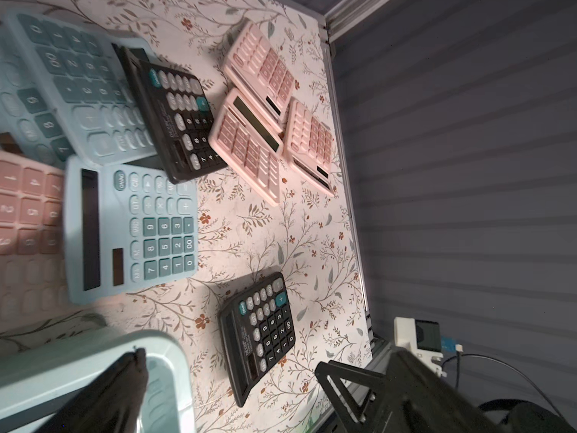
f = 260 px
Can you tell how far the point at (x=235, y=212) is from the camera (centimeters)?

37.4

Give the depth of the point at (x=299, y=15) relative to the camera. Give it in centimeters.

50.8

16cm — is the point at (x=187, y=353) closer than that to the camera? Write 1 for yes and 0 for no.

0

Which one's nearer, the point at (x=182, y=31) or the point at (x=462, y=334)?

point at (x=182, y=31)

